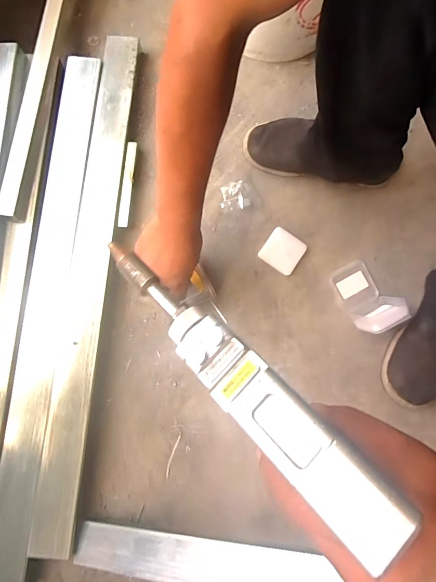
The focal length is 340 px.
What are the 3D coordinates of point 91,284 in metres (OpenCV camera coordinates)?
(-0.205, -0.015, 0.550)

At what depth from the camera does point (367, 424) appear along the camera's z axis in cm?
23.3

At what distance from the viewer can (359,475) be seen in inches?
6.39

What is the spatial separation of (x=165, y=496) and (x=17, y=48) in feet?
2.52

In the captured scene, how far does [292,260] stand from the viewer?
0.57 m

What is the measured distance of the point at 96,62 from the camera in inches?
22.32

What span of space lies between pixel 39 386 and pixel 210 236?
1.156 ft

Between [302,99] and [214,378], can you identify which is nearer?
[214,378]

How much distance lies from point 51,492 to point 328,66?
2.085 feet

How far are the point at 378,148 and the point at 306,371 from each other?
0.34 m

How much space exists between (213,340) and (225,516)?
0.44 m

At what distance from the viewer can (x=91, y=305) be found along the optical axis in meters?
0.55

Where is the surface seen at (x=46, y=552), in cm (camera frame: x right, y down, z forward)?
(-23.5, 35.0, 50.1)

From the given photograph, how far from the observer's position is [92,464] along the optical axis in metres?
0.56

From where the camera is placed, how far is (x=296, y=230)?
59.9 cm

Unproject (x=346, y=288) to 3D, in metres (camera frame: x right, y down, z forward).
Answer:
(0.213, -0.009, 0.585)

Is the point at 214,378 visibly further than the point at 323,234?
No

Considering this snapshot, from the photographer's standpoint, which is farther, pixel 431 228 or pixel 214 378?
pixel 431 228

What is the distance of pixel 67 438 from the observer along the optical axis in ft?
1.69

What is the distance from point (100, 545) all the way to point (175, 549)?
123 millimetres

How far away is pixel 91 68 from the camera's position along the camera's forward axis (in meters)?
0.57
